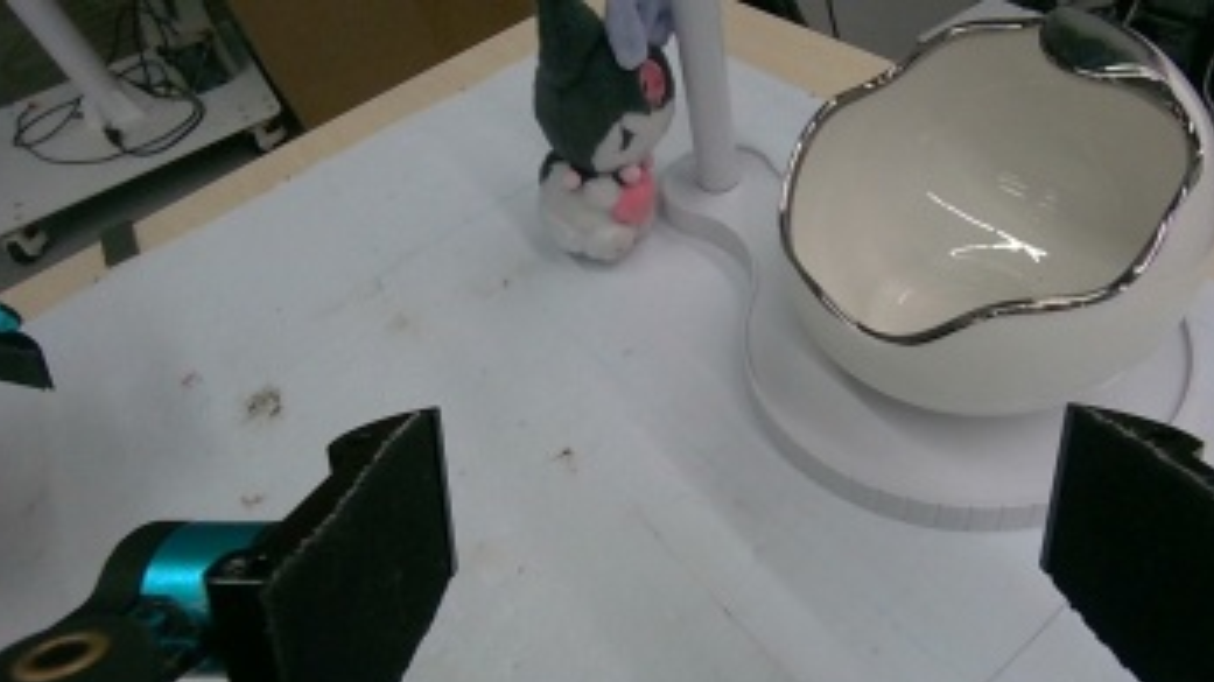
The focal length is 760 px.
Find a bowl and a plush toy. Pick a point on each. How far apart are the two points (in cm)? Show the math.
Bowl: pixel (1005, 183), depth ≈ 28.3 cm
Plush toy: pixel (603, 78), depth ≈ 30.2 cm
Gap in the image plane ≈ 15.9 cm
Depth gap = 30.2 - 28.3 = 1.9 cm
Total distance = √(gap in the image plane² + depth gap²) = √(15.9² + 1.9²) = 16.0 cm
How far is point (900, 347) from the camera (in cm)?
22.2
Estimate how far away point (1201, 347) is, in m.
0.288
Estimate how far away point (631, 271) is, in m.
0.364
